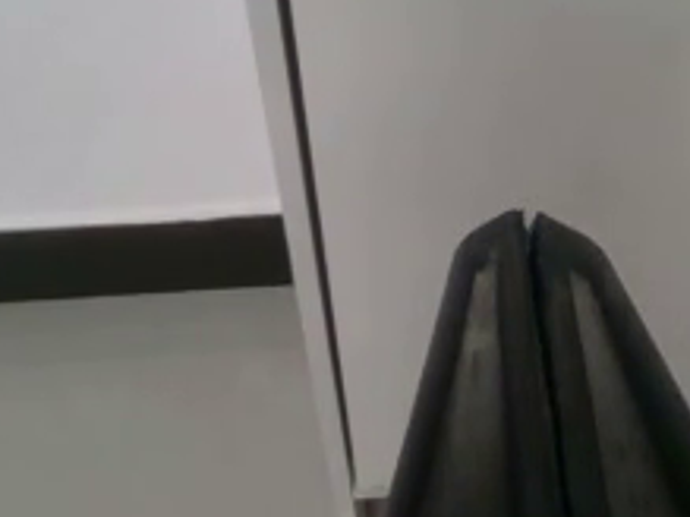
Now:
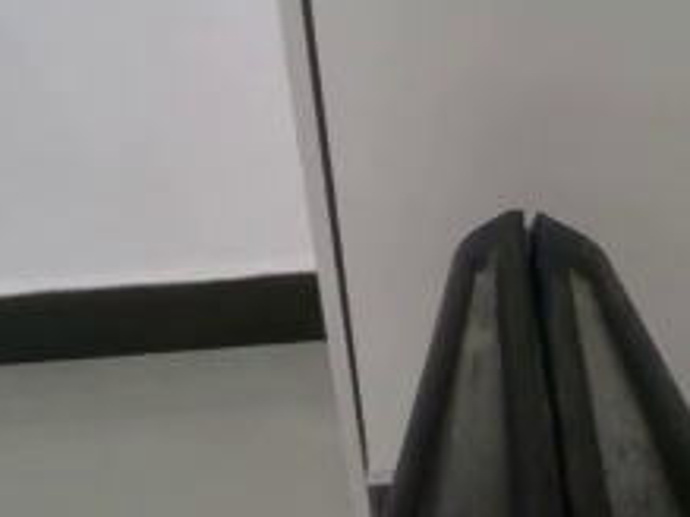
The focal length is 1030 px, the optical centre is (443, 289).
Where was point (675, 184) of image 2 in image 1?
out of view
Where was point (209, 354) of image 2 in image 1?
[177, 301]
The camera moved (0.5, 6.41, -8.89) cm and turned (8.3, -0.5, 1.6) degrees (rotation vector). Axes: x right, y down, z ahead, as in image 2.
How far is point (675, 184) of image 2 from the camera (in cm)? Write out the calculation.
In image 1: out of view, so can't triangulate
Depth by eye ~ 44.2 cm
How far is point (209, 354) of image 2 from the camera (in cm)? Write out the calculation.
In image 1: (177, 301)
Lens distortion: small
Without the rotation = (177, 301) rotated by (-8.3, 0.5, -1.6) degrees = (186, 459)
Parallax in y = 459 - 354 = 105 px
Pixels from centre = 459 - 289 = 170 px
Depth = (focal length * move down - pixels from centre * move ahead) / parallax = (1030 * 6.41 - 170 * (-8.89)) / 105 = (6602.3 - (-1511.3)) / 105 = 8113.6 / 105 = 77.3 cm
